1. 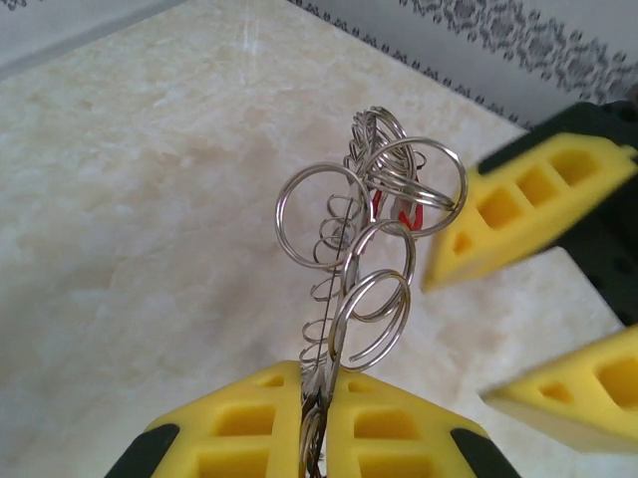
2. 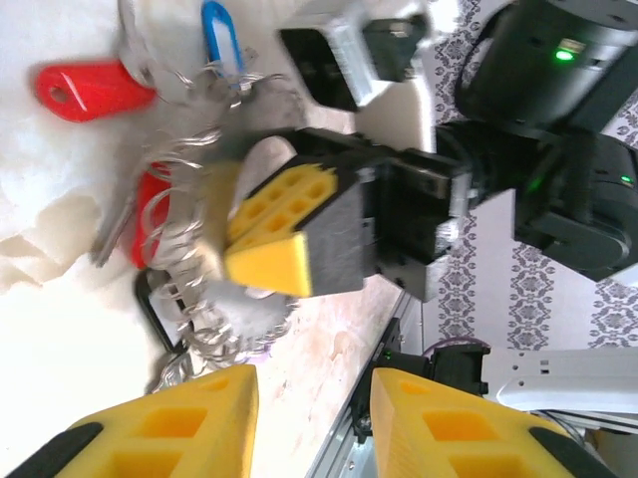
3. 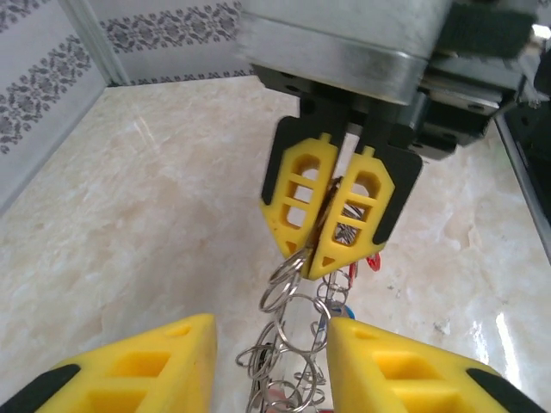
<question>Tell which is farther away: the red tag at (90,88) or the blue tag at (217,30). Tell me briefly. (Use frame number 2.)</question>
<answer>The blue tag lies farther out.</answer>
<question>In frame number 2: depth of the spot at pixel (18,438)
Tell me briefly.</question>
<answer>Close to 137 mm.</answer>
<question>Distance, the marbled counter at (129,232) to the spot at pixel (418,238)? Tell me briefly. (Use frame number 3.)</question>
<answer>351 mm or so.</answer>
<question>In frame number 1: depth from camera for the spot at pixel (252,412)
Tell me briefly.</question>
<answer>Depth: 72 mm.</answer>
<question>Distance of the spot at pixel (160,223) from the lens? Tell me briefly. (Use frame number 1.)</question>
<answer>Close to 351 mm.</answer>
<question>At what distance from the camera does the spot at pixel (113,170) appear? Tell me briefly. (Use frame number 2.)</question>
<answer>It's roughly 167 mm from the lens.</answer>
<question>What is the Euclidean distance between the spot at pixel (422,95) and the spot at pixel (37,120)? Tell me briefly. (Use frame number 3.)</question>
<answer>Roughly 698 mm.</answer>
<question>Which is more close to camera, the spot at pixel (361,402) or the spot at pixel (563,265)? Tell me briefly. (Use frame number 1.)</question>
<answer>The spot at pixel (361,402) is closer.</answer>
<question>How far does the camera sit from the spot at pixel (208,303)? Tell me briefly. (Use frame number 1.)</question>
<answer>Roughly 320 mm.</answer>
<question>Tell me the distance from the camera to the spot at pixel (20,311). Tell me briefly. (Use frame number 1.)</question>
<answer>Roughly 288 mm.</answer>
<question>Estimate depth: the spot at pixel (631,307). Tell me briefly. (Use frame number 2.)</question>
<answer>Roughly 657 mm from the viewpoint.</answer>
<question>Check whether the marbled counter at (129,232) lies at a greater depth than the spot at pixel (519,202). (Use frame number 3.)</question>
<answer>Yes.</answer>
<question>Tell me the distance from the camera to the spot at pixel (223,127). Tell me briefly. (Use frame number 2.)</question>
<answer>Close to 165 mm.</answer>
